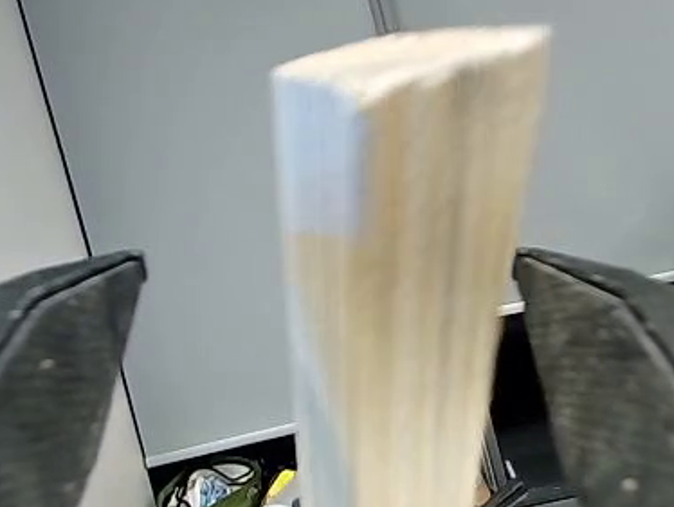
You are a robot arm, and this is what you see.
What is the depth value of the spot at (364, 260)?
A: 4.3 centimetres B: 8.2 centimetres C: 30.6 centimetres D: 15.9 centimetres

B

Please tell me the depth of the spot at (570, 338) as seen from the camera.
A: 7.7 centimetres B: 11.2 centimetres

A

Quick one: depth of the spot at (404, 233)?
A: 4.2 centimetres B: 8.1 centimetres

B

